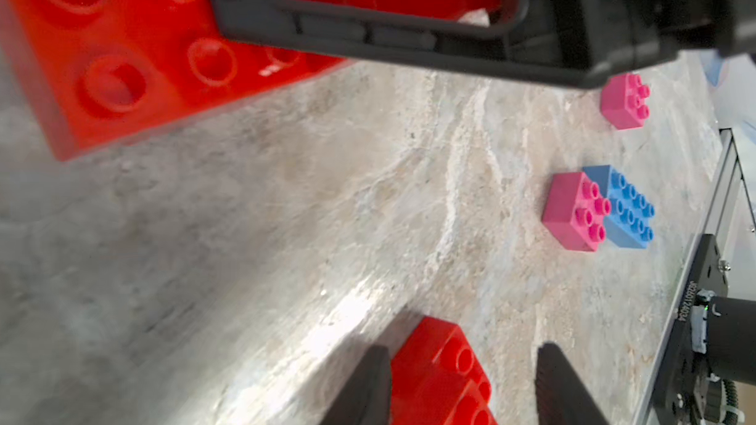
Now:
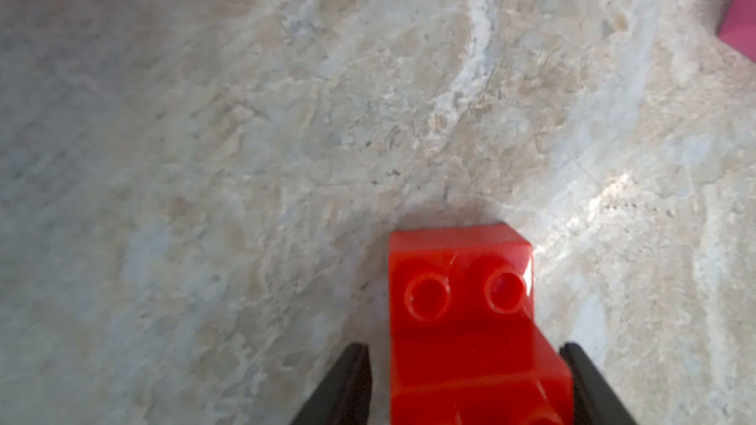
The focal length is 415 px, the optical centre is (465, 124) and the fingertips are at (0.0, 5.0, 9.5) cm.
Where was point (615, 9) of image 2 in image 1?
[505, 205]
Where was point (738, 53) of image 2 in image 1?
[548, 231]
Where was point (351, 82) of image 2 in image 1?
[387, 246]
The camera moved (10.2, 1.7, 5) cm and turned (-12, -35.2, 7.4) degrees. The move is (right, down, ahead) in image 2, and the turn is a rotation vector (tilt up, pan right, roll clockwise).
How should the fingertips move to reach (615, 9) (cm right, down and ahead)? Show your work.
Same point in image 1: (505, 205)
Lens distortion: small
Without the rotation = (505, 205) rotated by (12, 35.2, -7.4) degrees = (826, 98)
Disparity in x = 826 - 615 = 211 px
Pixels from centre = 826 - 465 = 361 px
Depth = (focal length * move right - pixels from centre * move ahead) / disparity = (415 * 10.2 - 361 * 5) / 211 = (4233 - 1805) / 211 = 2428 / 211 = 11.5 cm
Right of the camera: about 4.2 cm
Down from the camera: about -3.0 cm
Offset = (right, down, depth) - fingertips = (4.2, -3.0, 11.5) - (0.0, 5.0, 9.5) = (4.2, -8.0, 2.0) cm
Between the fingers? no
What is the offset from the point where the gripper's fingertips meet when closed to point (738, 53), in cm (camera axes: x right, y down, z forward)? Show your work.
Same point in image 1: (548, 231)
Lens distortion: small
Without the rotation = (548, 231) rotated by (12, 35.2, -7.4) degrees = (906, 127)
Disparity in x = 906 - 738 = 168 px
Pixels from centre = 906 - 465 = 441 px
Depth = (focal length * move right - pixels from centre * move ahead) / disparity = (415 * 10.2 - 441 * 5) / 168 = (4233 - 2205) / 168 = 2028 / 168 = 12.1 cm
Right of the camera: about 8.0 cm
Down from the camera: about -1.9 cm
Offset = (right, down, depth) - fingertips = (8.0, -1.9, 12.1) - (0.0, 5.0, 9.5) = (8.0, -6.9, 2.6) cm
Between the fingers? no
